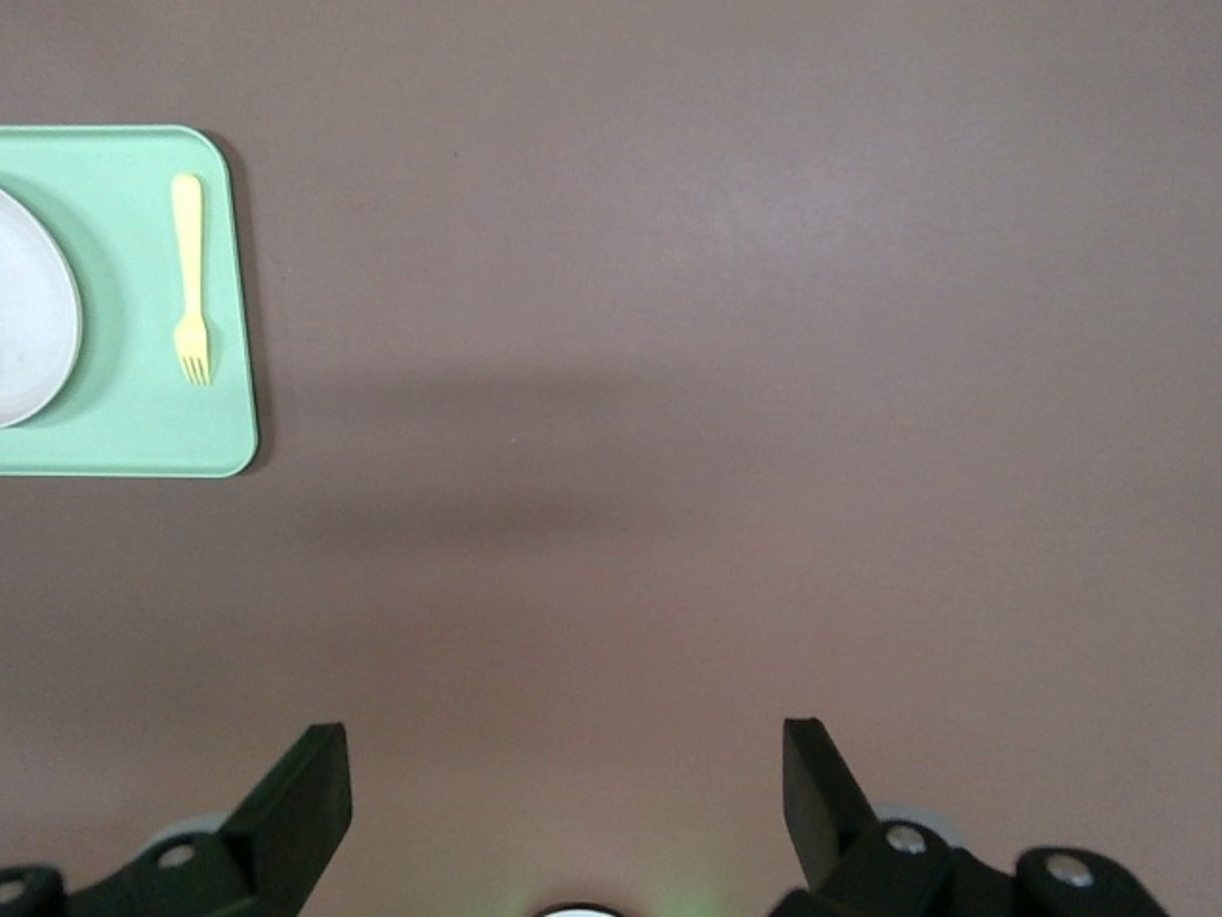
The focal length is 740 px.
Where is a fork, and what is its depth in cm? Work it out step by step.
Position in the image: (184, 191)
Edge pixels: (183, 174), (193, 382)
Span in the image = sqrt((193 - 183)**2 + (382 - 174)**2) = 208 px
True span ~ 15.6 cm
Depth = focal length * true span / span in the image = 740 * 15.6 / 208 = 55.5 cm
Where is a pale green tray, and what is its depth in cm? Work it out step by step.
Position in the image: (128, 419)
Edge pixels: (128, 127), (128, 474)
Span in the image = 474 - 127 = 347 px
True span ~ 26.9 cm
Depth = focal length * true span / span in the image = 740 * 26.9 / 347 = 57.4 cm
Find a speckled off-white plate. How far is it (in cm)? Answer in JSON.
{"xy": [41, 304], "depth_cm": 57.3}
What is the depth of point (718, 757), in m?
0.644
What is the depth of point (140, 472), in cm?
60.6
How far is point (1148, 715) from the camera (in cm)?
61.3
